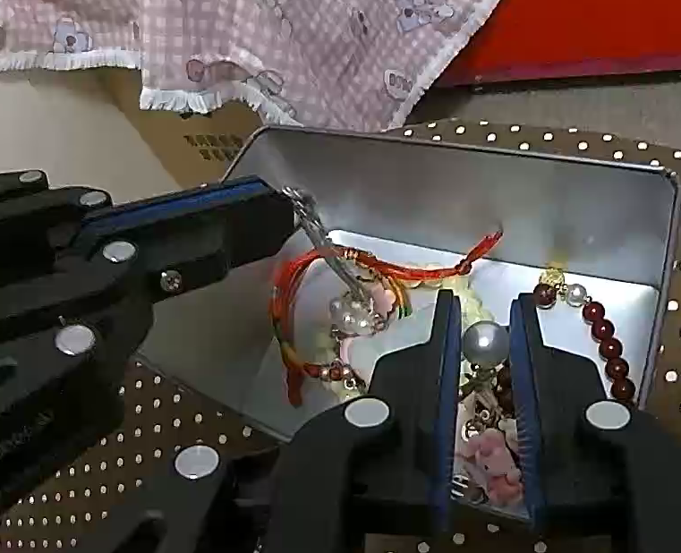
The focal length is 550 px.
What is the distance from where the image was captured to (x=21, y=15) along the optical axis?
75.6 cm

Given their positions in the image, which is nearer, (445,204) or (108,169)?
(445,204)

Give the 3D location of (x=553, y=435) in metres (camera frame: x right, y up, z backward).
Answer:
(0.031, -0.026, -0.079)

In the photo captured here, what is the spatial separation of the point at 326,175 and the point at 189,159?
972mm

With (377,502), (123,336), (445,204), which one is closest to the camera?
(377,502)

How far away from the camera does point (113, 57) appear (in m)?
0.836

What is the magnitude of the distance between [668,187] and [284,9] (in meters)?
0.731

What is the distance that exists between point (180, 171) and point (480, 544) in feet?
3.666

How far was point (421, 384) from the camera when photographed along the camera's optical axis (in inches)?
3.78

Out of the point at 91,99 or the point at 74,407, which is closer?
the point at 74,407

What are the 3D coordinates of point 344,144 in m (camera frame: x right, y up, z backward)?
(0.001, 0.043, -0.177)

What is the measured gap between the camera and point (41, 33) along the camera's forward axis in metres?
0.793

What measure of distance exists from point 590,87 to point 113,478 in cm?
122.5

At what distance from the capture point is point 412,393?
9.5 centimetres

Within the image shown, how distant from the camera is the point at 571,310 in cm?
18.0

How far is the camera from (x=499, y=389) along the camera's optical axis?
17.1 cm

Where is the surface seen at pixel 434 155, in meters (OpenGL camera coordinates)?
(0.028, 0.036, -0.160)

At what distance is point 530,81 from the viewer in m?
1.190

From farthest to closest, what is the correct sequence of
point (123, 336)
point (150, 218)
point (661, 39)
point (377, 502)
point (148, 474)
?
1. point (661, 39)
2. point (148, 474)
3. point (150, 218)
4. point (123, 336)
5. point (377, 502)

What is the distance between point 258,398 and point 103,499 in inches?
3.80

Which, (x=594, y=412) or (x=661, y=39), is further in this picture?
(x=661, y=39)

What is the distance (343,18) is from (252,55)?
0.240 meters

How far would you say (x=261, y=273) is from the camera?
0.215 metres
